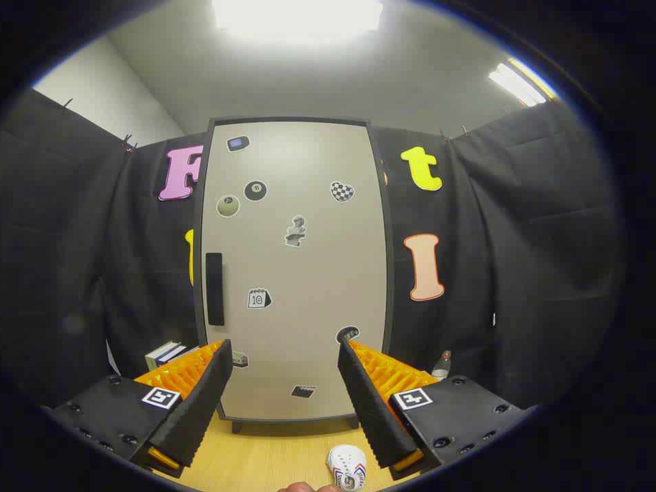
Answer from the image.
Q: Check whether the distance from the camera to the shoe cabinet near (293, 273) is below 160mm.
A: no
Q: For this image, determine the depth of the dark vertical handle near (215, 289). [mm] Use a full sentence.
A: The range from the camera to the dark vertical handle near (215, 289) is 366mm.
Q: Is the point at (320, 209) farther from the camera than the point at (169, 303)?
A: no
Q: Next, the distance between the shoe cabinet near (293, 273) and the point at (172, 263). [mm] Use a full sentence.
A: The distance of the shoe cabinet near (293, 273) from the point at (172, 263) is about 652mm.
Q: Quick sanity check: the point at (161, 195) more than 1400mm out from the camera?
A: no
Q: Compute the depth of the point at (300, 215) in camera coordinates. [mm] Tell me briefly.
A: The scene depth at the point at (300, 215) is 421mm.
